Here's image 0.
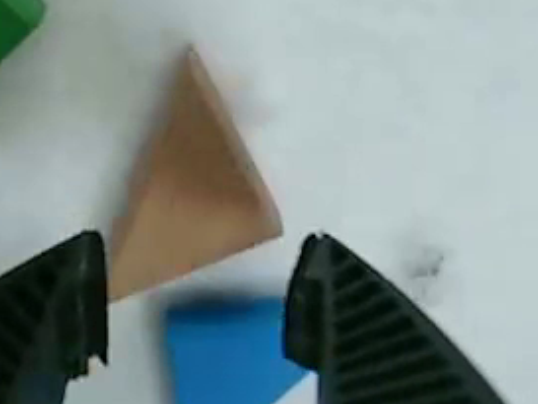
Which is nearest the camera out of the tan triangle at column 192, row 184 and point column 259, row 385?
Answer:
tan triangle at column 192, row 184
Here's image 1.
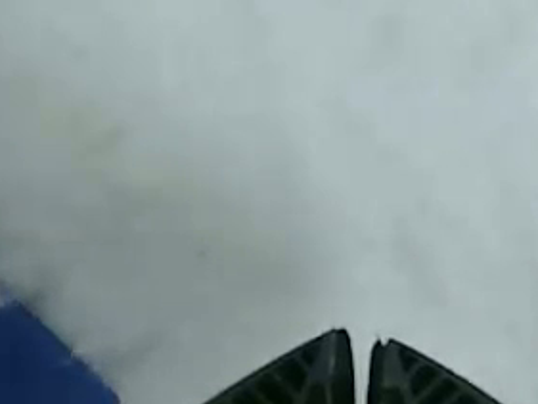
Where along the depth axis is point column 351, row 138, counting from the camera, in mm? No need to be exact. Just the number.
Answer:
161
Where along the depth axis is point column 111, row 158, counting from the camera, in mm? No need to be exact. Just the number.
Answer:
169
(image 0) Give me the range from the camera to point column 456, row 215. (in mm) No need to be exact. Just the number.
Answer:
157
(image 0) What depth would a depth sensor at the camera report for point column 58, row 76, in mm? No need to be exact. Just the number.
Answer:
136
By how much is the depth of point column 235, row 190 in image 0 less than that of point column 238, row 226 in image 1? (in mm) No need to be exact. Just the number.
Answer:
23
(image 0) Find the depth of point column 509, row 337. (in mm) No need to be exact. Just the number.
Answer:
173
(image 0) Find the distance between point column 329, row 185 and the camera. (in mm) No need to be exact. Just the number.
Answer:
151
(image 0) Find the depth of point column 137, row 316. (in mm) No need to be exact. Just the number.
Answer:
164
